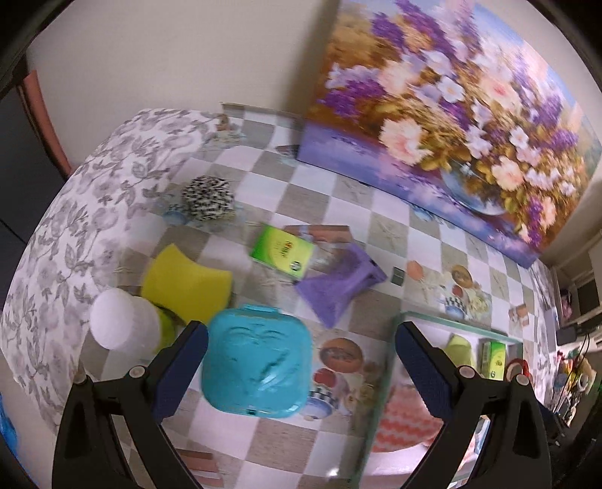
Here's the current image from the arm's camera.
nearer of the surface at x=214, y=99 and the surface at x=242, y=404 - The surface at x=242, y=404.
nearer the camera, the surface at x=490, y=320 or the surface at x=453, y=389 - The surface at x=453, y=389.
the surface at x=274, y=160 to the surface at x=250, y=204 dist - 10.3 cm.
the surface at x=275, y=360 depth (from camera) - 15.5 cm.
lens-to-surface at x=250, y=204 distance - 31.7 cm.
